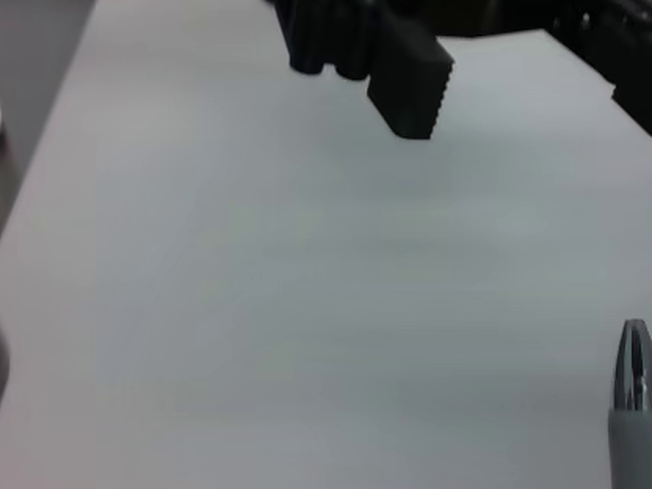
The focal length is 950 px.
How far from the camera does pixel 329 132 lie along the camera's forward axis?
1.597 feet

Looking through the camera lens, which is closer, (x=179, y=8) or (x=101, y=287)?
(x=101, y=287)

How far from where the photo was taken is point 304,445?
0.35 metres

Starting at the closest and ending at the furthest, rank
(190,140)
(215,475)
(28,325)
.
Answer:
(215,475) < (28,325) < (190,140)

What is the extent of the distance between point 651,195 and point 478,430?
166 mm

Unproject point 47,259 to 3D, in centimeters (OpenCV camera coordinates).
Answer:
(-11.9, 0.7, 42.4)

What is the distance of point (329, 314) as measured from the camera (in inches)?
15.53

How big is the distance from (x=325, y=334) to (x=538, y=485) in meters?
0.11

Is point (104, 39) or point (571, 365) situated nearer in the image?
point (571, 365)

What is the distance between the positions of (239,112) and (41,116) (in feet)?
1.39

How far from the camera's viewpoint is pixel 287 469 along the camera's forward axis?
0.34m

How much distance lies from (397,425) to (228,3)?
1.066 feet

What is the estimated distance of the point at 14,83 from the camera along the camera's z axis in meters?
0.85

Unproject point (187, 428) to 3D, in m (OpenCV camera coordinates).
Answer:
(-0.051, 0.068, 0.355)

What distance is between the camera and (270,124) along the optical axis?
49.2 cm

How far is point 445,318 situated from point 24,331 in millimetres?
170

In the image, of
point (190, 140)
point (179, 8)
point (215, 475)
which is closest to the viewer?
point (215, 475)

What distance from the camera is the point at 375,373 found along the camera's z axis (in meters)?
0.37

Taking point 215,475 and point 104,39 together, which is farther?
point 104,39

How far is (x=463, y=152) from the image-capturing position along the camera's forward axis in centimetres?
47.2

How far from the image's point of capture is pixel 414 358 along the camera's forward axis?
0.38 metres

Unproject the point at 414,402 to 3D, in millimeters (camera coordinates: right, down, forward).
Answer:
(34, 60, 359)

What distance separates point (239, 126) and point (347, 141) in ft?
0.19
